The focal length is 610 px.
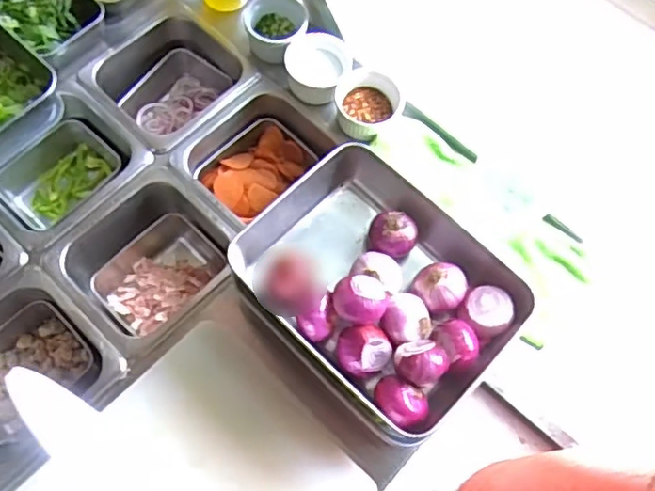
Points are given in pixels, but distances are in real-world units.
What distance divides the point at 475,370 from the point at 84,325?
1.292ft

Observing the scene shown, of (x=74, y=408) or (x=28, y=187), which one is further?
(x=28, y=187)

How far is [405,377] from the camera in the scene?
1.774ft

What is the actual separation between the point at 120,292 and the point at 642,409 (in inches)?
40.87

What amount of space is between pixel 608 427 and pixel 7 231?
1.194 meters

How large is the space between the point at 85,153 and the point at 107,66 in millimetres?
121

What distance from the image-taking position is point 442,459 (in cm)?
139.9

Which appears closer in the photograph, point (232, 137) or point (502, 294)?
point (502, 294)

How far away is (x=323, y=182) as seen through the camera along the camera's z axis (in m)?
0.635

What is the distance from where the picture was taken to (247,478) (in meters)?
0.561

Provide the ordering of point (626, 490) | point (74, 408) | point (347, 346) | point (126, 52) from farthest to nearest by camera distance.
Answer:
point (126, 52) > point (626, 490) > point (347, 346) > point (74, 408)

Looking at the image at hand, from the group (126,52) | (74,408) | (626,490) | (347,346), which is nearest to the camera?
(74,408)

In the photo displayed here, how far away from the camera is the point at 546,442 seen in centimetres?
138.4

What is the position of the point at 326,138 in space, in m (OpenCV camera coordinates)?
(-0.002, -0.132, 0.756)

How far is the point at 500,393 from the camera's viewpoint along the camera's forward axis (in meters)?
1.430

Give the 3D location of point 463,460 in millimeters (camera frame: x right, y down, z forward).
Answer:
(310, 491, 1407)

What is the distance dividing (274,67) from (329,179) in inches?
8.10

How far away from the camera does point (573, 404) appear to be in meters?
1.337

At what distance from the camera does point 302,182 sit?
613 mm

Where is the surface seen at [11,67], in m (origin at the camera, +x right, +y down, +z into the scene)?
(-0.382, -0.216, 0.723)

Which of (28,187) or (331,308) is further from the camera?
(28,187)

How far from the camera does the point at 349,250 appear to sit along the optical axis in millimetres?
668

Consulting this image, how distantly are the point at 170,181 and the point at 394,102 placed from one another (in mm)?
280
